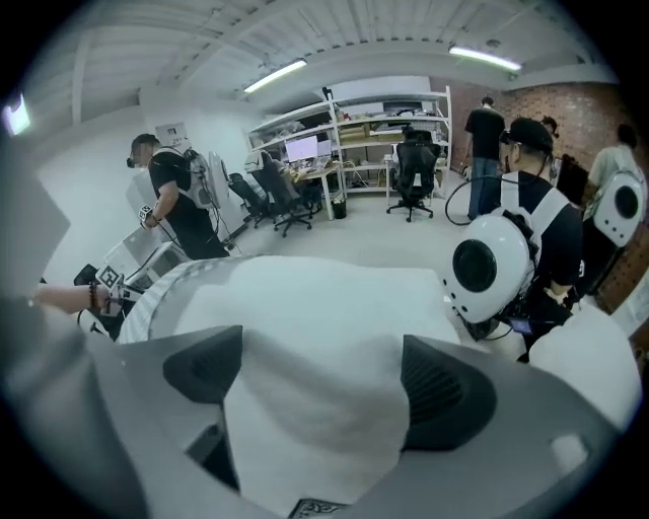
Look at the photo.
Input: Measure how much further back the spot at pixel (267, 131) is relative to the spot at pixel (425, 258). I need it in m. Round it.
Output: Compared with the spot at pixel (425, 258), the spot at pixel (267, 131) is farther from the lens by 1.2 m.
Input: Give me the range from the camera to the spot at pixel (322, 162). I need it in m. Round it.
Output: Seen from the camera, the spot at pixel (322, 162) lies at a depth of 1.8 m.
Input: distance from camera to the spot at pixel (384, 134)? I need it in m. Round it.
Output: In camera coordinates, the spot at pixel (384, 134) has a depth of 1.8 m.
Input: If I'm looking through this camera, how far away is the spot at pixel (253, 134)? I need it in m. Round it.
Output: The picture puts the spot at pixel (253, 134) at a depth of 2.4 m.
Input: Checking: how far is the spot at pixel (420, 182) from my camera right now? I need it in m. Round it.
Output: The spot at pixel (420, 182) sits 1.4 m from the camera.
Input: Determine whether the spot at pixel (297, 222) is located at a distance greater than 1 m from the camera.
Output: yep
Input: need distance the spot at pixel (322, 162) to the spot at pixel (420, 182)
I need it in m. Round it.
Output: A straight line from the spot at pixel (322, 162) to the spot at pixel (420, 182) would be 1.2 m long.
